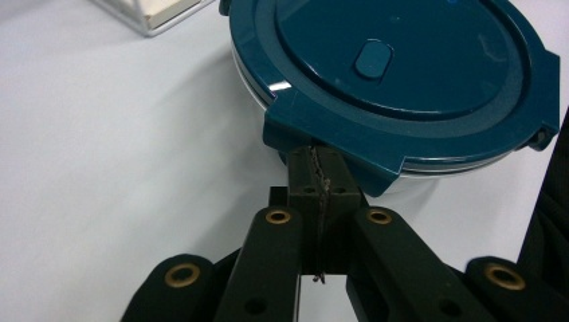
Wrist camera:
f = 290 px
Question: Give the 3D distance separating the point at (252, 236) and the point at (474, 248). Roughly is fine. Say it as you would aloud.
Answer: fifteen centimetres

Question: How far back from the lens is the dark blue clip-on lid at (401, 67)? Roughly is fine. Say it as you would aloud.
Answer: ten centimetres

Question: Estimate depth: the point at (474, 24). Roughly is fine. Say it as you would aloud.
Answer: thirteen centimetres

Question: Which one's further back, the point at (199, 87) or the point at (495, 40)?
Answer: the point at (199, 87)

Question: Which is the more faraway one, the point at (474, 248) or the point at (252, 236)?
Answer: the point at (474, 248)

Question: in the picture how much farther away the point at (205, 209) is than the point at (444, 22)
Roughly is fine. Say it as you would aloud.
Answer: three centimetres

